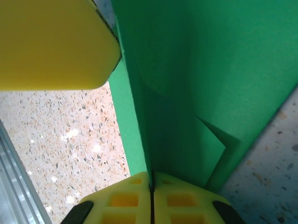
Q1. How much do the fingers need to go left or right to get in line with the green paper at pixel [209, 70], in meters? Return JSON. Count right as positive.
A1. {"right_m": 0.023}

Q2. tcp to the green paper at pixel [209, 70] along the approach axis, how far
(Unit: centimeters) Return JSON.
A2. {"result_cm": 0.6}

